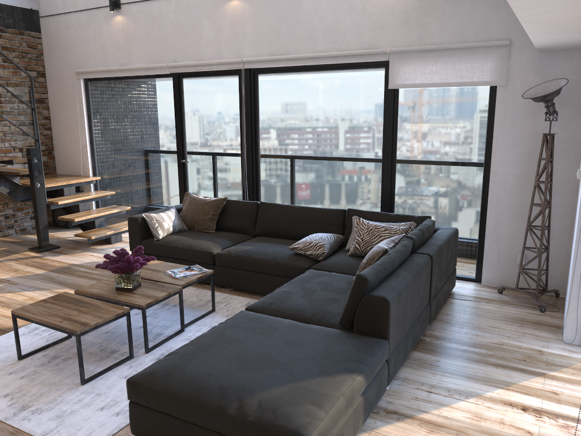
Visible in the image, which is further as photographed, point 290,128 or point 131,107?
point 131,107

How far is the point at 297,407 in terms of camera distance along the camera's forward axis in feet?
6.99

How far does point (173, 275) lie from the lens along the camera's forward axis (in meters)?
3.88

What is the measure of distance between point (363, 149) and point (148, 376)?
3353mm

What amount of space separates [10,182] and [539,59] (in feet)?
19.5

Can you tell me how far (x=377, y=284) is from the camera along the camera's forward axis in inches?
117

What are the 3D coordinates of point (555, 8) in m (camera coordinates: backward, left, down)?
(-2.36, -1.24, -1.02)

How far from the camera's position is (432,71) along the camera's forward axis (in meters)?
4.52

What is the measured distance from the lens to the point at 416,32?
4.52 metres

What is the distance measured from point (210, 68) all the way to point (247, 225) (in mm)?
1879

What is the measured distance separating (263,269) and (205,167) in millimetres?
2187

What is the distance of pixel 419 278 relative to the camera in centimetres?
333

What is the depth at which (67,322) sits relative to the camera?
10.0 ft

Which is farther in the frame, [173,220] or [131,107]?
[131,107]

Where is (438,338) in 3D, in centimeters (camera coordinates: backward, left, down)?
(-361, -106, 80)

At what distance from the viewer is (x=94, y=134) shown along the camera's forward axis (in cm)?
685

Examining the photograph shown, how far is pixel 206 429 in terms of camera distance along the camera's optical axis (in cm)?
224

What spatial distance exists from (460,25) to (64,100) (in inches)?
206

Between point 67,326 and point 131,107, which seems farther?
point 131,107

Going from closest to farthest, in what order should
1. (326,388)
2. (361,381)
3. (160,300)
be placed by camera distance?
(326,388)
(361,381)
(160,300)

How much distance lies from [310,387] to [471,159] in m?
3.10

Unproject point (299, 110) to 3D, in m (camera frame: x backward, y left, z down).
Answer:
(-5.32, -0.10, -1.21)

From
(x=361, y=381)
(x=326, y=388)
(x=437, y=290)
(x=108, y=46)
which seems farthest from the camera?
(x=108, y=46)
